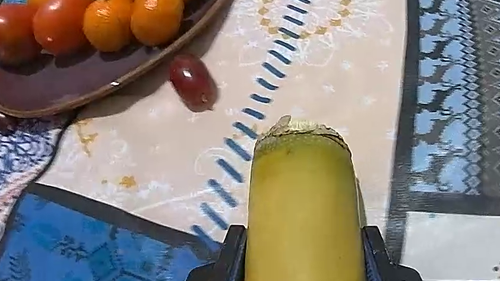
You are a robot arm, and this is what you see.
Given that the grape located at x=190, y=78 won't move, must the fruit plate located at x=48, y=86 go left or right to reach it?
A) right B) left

A

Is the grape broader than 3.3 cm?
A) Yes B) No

B

